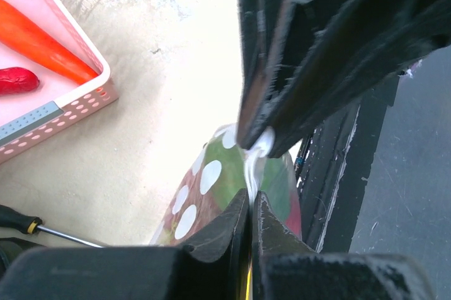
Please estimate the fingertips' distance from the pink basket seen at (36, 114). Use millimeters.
260
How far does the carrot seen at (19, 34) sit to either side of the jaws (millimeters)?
287 to the left
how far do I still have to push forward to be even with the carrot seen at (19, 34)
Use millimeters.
235
